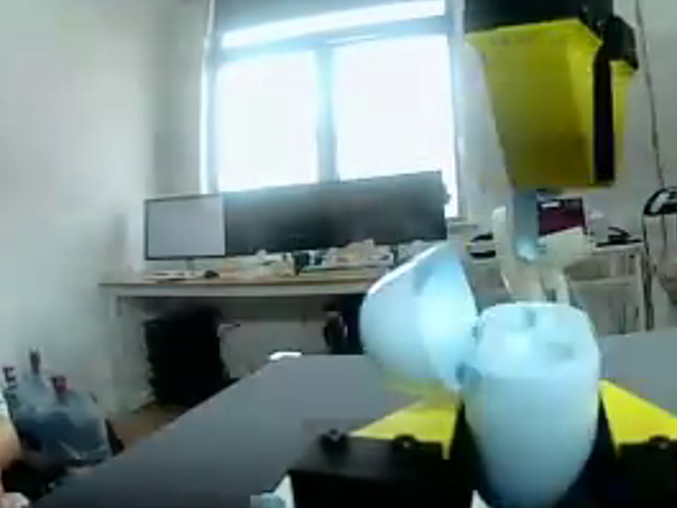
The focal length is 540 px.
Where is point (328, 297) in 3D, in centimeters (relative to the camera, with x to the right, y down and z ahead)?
(-5.2, 19.9, 250.9)

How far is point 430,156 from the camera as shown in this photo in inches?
112.97

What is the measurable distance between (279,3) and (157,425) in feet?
8.043

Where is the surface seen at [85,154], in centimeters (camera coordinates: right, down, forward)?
(-140.7, -46.0, 265.2)

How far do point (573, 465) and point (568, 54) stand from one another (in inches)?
3.35

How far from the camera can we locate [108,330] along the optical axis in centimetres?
273.5

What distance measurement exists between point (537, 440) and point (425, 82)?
2970 mm

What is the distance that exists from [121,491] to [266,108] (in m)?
3.043

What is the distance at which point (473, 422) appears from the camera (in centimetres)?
10.5

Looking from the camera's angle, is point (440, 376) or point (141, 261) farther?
point (141, 261)

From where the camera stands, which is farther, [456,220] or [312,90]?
[312,90]

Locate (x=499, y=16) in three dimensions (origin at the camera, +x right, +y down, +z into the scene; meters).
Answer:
(0.031, -0.050, 0.100)

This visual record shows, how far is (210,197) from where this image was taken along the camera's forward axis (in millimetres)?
2849

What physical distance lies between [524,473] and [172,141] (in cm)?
344.5

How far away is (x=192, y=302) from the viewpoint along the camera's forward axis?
9.852ft

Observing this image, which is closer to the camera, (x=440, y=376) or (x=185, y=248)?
(x=440, y=376)

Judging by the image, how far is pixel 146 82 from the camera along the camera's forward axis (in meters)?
3.073

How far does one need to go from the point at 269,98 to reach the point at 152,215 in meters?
0.999

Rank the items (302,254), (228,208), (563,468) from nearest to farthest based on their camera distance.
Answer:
(563,468) < (302,254) < (228,208)

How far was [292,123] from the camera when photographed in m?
3.150

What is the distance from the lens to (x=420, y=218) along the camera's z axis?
2.471 m

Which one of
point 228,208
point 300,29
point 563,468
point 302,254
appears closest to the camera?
point 563,468

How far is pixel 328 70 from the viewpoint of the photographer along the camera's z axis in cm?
306.0
